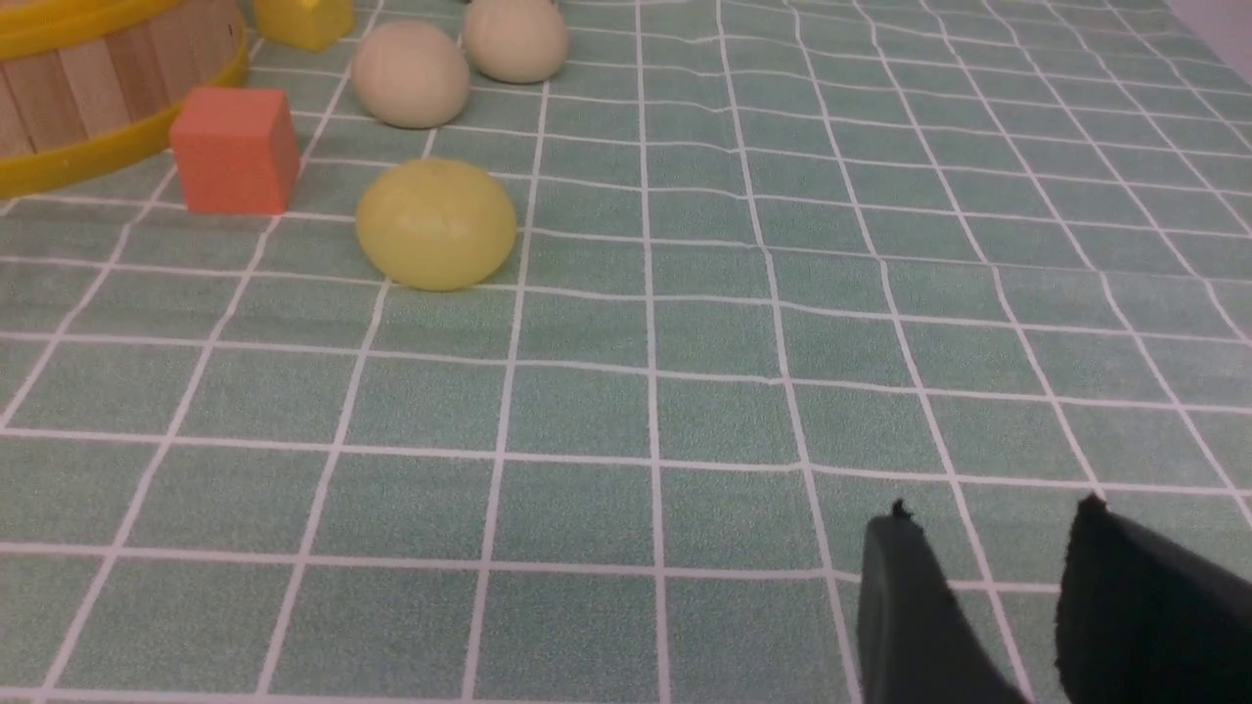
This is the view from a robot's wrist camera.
Input: How much jaw opening does the orange foam cube require? Use cm.
Output: 4.6 centimetres
Input: How far away from the viewer does the orange foam cube sit? Use cm.
Output: 32.5 centimetres
Input: Estimate the camera's range to the pale yellow rounded bun @ x=411, y=69. Use cm.
Output: 39.3 centimetres
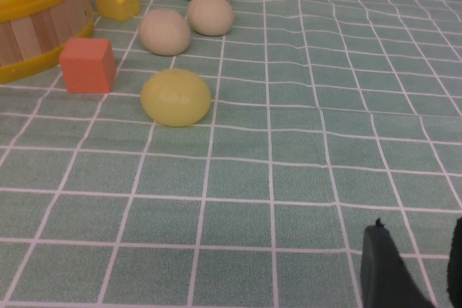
Input: How far away from the viewer does the orange foam cube sit? Use cm.
Output: 32.5 centimetres
Input: Estimate the camera's range to the pale yellow rounded bun @ x=165, y=30. Use cm.
Output: 39.2 centimetres
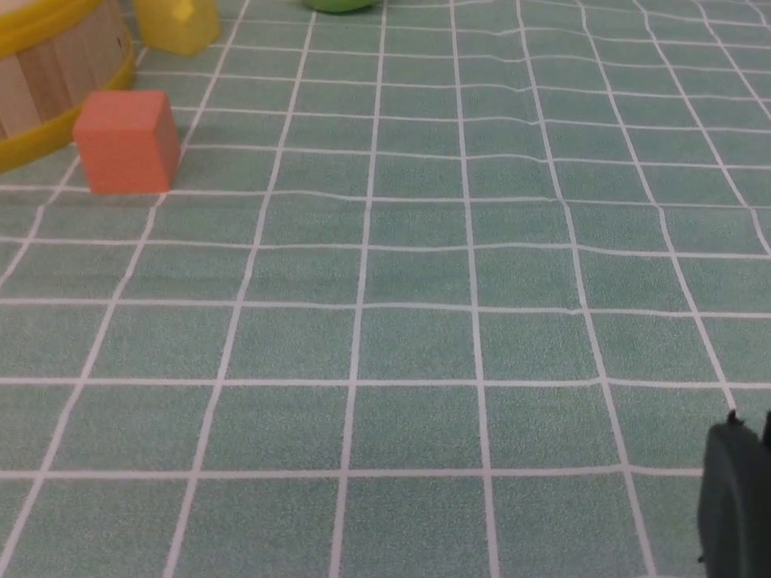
Input: How far away from the viewer does the orange foam cube sit? Use cm.
Output: 32.6 centimetres
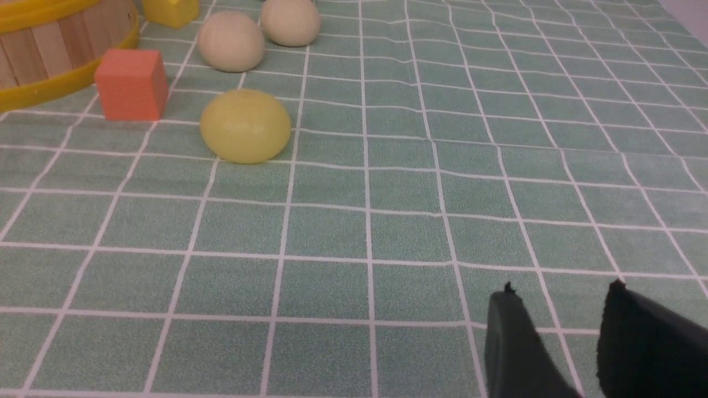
Input: How far away from the viewer does the orange foam cube sit? Use cm.
Output: 32.5 centimetres
